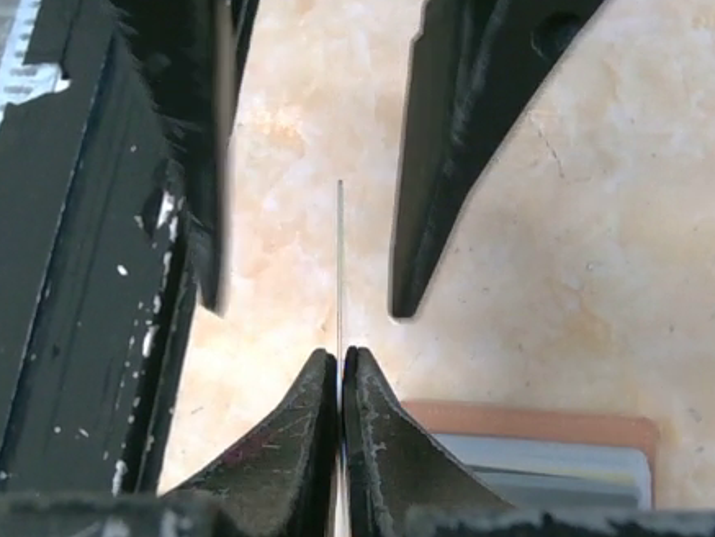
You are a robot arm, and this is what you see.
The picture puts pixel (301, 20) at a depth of 36 centimeters.
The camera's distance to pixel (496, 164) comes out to 32 centimeters.
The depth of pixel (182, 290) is 34 centimeters.
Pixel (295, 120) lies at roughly 35 centimeters from the camera.
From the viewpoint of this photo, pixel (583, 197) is 31 centimeters away.
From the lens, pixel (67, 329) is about 34 centimeters away.
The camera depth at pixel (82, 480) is 32 centimeters.
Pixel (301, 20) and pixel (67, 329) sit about 19 centimeters from each other.
